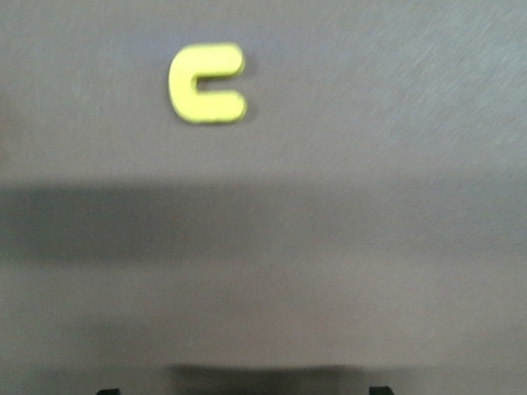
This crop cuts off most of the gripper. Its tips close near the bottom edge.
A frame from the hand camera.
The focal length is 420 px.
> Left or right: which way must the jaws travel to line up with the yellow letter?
left
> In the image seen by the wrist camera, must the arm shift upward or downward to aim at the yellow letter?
up
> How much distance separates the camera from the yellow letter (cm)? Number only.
13.6
